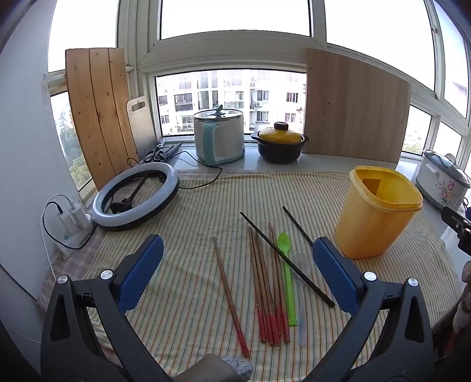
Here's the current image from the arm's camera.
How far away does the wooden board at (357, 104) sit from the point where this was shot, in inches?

Roughly 21.3 inches

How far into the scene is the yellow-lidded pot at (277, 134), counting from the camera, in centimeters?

Roughly 55.5 centimeters

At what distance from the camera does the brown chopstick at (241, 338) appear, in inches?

Roughly 6.9 inches

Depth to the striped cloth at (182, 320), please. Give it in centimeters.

Roughly 19.6 centimeters

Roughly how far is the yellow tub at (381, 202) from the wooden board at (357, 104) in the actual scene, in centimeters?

Roughly 56.4 centimeters

